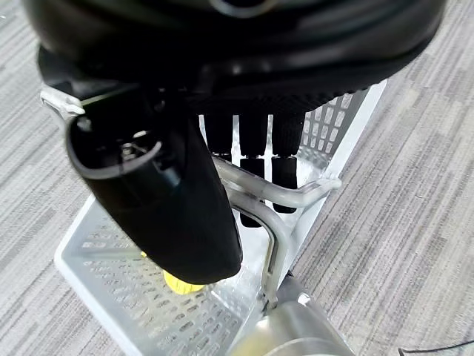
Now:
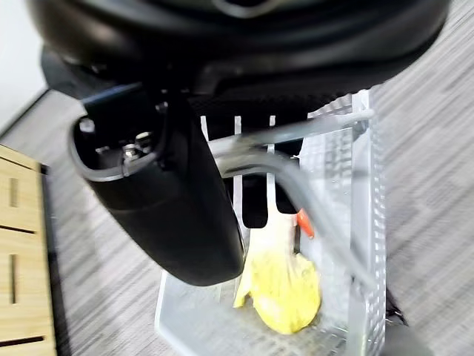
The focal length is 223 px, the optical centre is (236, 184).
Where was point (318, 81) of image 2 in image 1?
on the gripper
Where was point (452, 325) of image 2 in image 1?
[320, 267]
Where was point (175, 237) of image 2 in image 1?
on the gripper
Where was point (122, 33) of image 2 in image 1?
on the gripper
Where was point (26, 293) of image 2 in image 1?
out of view
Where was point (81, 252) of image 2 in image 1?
out of view
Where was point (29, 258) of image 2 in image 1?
out of view
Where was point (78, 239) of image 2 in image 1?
out of view
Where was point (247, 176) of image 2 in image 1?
moved
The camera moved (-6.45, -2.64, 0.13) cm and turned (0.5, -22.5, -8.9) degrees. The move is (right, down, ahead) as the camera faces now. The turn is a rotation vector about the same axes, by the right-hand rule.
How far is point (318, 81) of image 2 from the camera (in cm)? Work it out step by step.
In image 1: it moves with the camera, so can't triangulate
Depth ~ 5.0 cm
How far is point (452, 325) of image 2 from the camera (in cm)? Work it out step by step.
In image 1: (320, 267)
Lens distortion: too large to triangulate
Depth ~ 43.5 cm
